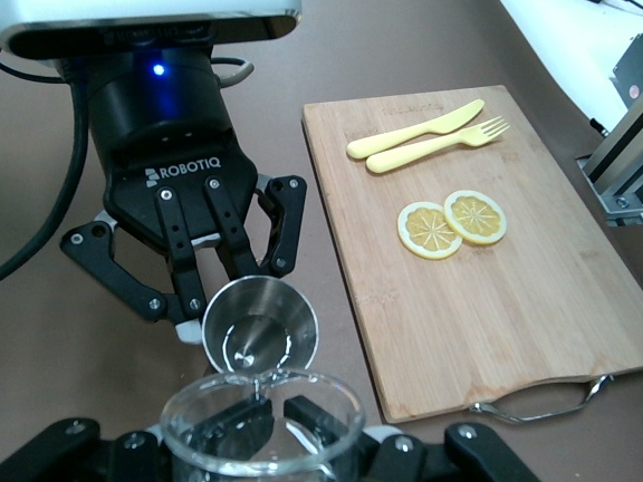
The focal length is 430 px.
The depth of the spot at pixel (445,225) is 38.1 cm.
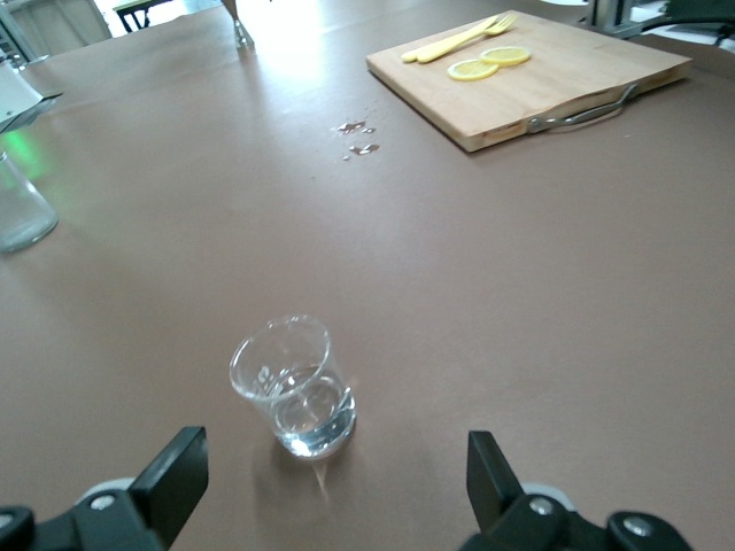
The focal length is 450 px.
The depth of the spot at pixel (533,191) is 35.2 cm.
